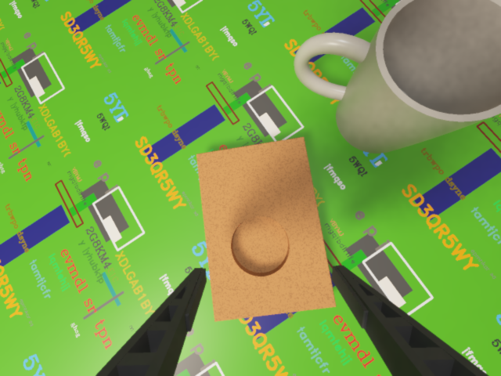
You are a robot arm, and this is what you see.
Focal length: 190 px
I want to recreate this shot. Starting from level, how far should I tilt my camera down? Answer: 82 degrees
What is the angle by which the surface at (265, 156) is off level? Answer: 0 degrees
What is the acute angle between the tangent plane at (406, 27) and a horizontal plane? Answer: 87 degrees
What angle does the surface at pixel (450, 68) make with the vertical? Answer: 5 degrees
